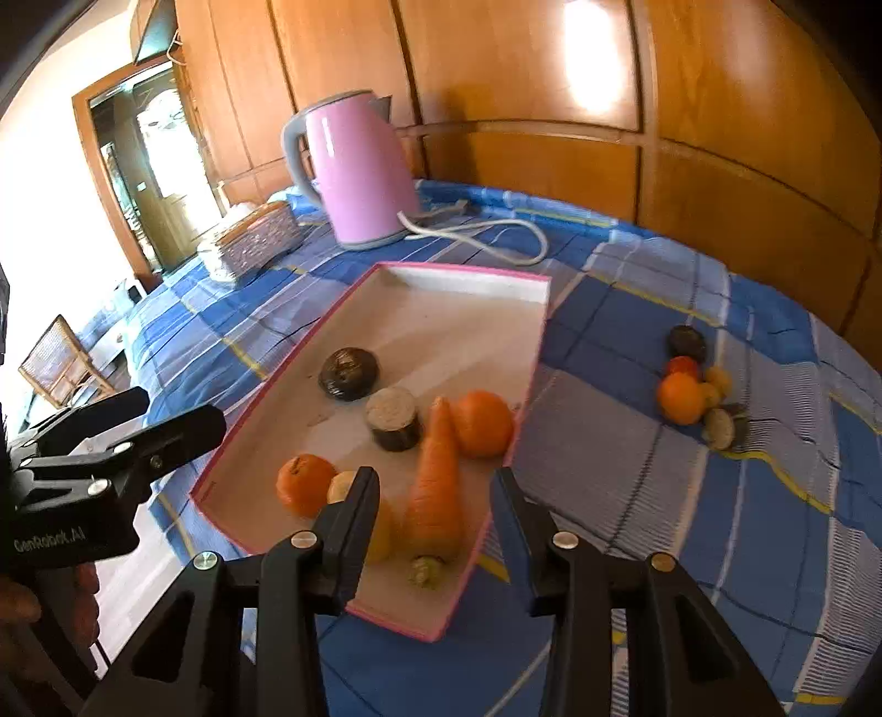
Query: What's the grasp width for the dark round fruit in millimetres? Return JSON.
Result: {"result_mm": 46}
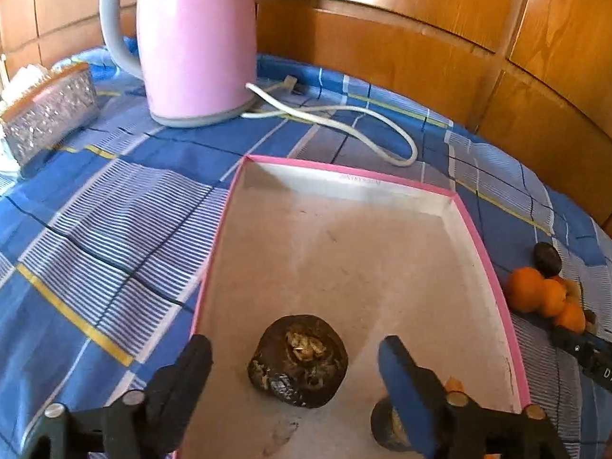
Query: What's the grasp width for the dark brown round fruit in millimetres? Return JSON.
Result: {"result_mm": 45}
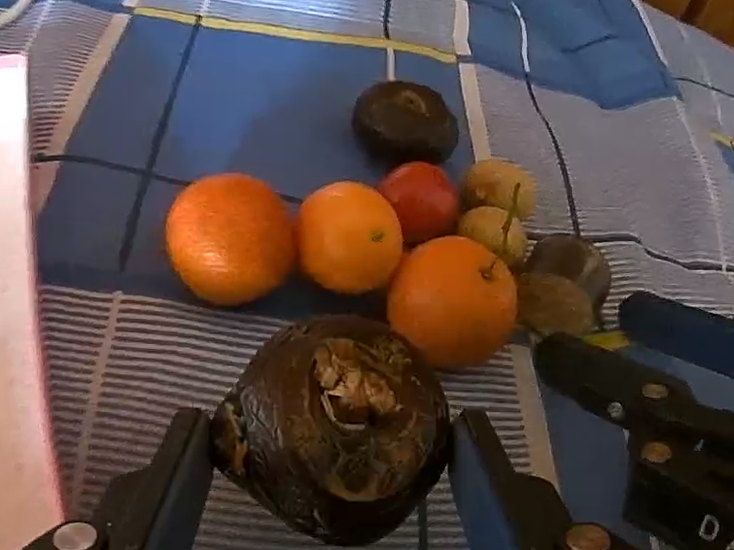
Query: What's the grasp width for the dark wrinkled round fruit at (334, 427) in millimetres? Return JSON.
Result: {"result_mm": 44}
